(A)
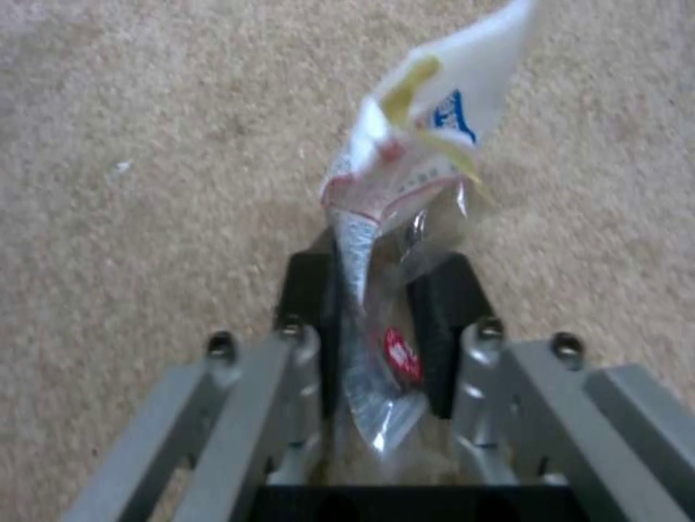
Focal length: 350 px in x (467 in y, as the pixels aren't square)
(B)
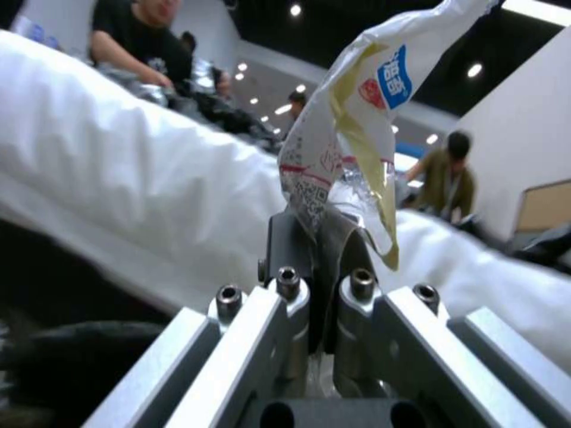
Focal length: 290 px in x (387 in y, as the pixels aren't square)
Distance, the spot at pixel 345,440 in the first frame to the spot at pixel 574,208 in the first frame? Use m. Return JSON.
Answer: {"result_m": 0.120}
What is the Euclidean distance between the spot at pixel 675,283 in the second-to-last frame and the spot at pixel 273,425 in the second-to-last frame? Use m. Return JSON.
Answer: {"result_m": 0.155}
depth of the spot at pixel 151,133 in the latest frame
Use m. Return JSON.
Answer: {"result_m": 0.404}
